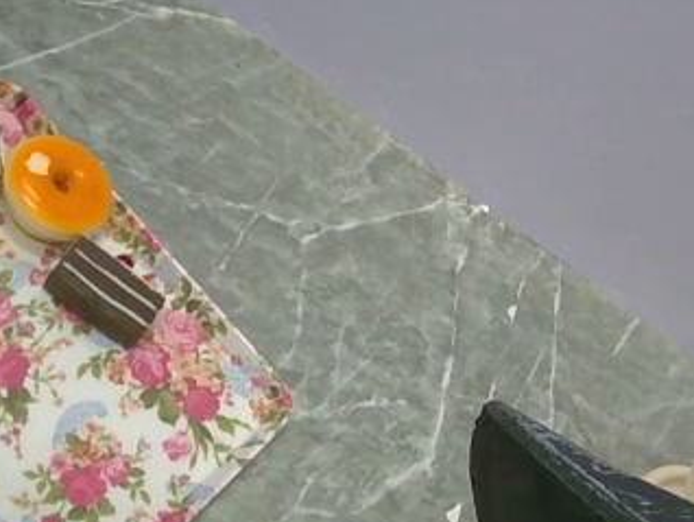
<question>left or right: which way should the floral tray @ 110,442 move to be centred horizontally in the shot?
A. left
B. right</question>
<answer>B.</answer>
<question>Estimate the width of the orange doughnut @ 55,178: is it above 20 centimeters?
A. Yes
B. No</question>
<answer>B.</answer>
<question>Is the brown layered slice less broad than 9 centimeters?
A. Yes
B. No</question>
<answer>A.</answer>
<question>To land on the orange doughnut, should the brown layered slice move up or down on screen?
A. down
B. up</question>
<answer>B.</answer>
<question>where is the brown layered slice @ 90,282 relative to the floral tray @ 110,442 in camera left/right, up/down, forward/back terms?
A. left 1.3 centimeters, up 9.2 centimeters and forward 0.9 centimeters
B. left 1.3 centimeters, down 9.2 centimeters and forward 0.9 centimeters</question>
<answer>A.</answer>
